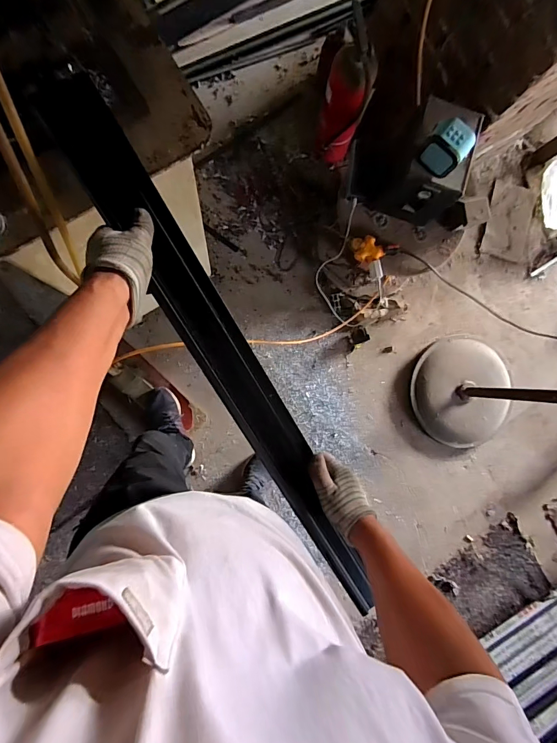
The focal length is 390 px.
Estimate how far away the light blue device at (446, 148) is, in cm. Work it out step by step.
Edges: (467, 124), (425, 170)
Real size ≈ 13.4 cm
Size in the image = √((467 − 425)² + (170 − 124)²) = 62 px
Distance from the camera = focal length × real size ÷ size in the image = 390 × 13.4 ÷ 62 = 84.3 cm
